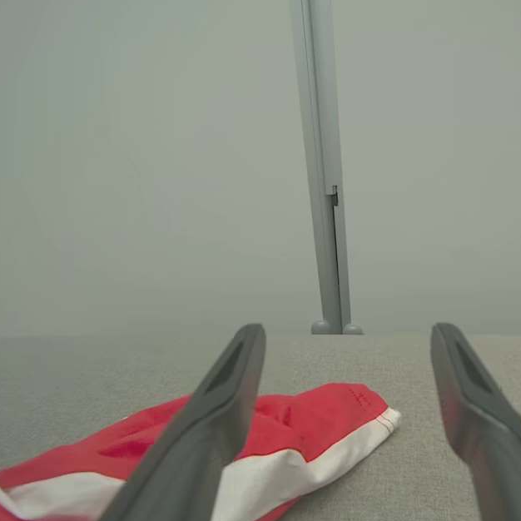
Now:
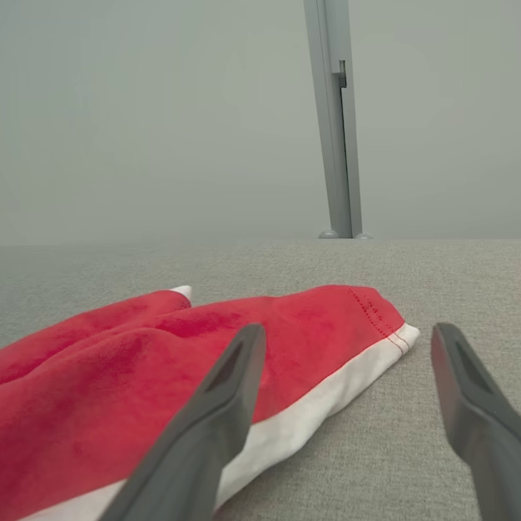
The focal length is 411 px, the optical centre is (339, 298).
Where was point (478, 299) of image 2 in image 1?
hidden
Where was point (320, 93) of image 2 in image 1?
[315, 208]
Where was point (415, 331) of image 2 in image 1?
[397, 414]
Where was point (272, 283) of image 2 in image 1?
[283, 377]
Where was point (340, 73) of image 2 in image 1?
[333, 195]
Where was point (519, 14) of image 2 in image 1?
[476, 153]
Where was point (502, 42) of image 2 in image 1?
[464, 173]
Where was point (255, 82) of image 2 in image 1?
[261, 198]
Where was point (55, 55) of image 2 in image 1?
[86, 169]
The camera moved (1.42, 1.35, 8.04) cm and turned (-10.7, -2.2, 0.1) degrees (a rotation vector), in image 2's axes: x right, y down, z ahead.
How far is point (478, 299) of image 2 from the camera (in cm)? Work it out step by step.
Match in image 1: hidden, so can't triangulate
Depth by eye ≈ 27.9 cm
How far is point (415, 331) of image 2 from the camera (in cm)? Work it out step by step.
Match in image 1: (397, 414)
Lens distortion: small
Without the rotation = (397, 414) rotated by (10.7, 2.2, -0.1) degrees = (411, 335)
Parallax in x = 411 - 415 = -4 px, too small to triangulate
Depth by eye ≈ 23.9 cm
